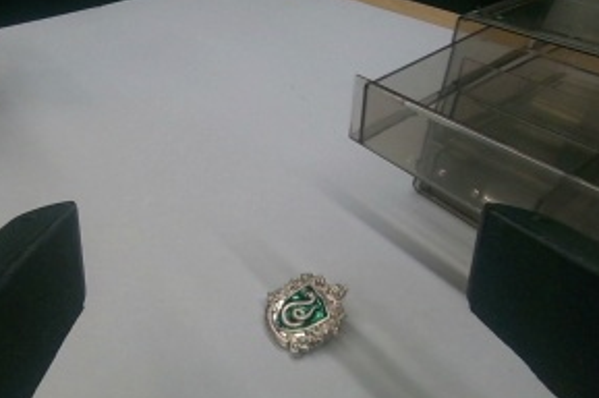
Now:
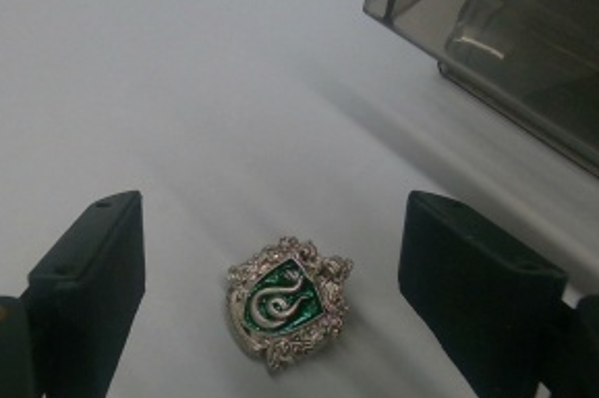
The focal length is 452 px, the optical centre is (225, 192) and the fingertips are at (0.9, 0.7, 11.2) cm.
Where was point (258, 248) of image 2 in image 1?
[286, 281]
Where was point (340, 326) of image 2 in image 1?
[339, 326]
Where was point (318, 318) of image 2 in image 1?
[324, 320]
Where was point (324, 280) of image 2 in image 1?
[329, 297]
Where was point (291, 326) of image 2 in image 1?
[307, 325]
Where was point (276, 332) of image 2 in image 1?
[298, 329]
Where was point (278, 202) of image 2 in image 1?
[302, 258]
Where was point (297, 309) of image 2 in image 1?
[311, 315]
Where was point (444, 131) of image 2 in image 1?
[418, 225]
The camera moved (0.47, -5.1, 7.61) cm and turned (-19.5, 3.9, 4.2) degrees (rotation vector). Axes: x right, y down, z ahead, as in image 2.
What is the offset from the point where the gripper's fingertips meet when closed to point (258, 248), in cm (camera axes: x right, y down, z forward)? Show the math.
Same point in image 1: (286, 281)
Lens distortion: small
With the camera's turn undone = (286, 281) rotated by (19.5, -3.9, -4.2) degrees = (255, 122)
Parallax in y = 122 - 248 = -126 px
Pixels from centre = 122 - 192 = -70 px
Depth = (focal length * move down - pixels from centre * move ahead) / parallax = (452 * (-5.1) - (-70) * 7.61) / (-126) = (-2305.2 - (-532.7)) / (-126) = -1772.5 / (-126) = 14.1 cm
Right of the camera = (x - centre x) * depth / focal length = (258 - 225) * 14.1 / 452 = 1.0 cm
Down from the camera = (y - centre y) * depth / focal length = (248 - 192) * 14.1 / 452 = 1.7 cm
Offset = (right, down, depth) - fingertips = (1.0, 1.7, 14.1) - (0.9, 0.7, 11.2) = (0.1, 1.0, 2.9) cm
Between the fingers? no
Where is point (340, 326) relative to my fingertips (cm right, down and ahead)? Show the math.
Same point in image 1: (339, 326)
Lens distortion: small
With the camera's turn undone = (339, 326) rotated by (19.5, -3.9, -4.2) degrees = (306, 161)
Parallax in y = 161 - 326 = -165 px
Pixels from centre = 161 - 192 = -31 px
Depth = (focal length * move down - pixels from centre * move ahead) / parallax = (452 * (-5.1) - (-31) * 7.61) / (-165) = (-2305.2 - (-235.91)) / (-165) = -2069.29 / (-165) = 12.5 cm
Right of the camera = (x - centre x) * depth / focal length = (340 - 225) * 12.5 / 452 = 3.2 cm
Down from the camera = (y - centre y) * depth / focal length = (326 - 192) * 12.5 / 452 = 3.7 cm
Offset = (right, down, depth) - fingertips = (3.2, 3.7, 12.5) - (0.9, 0.7, 11.2) = (2.3, 3.0, 1.3) cm
Between the fingers? no
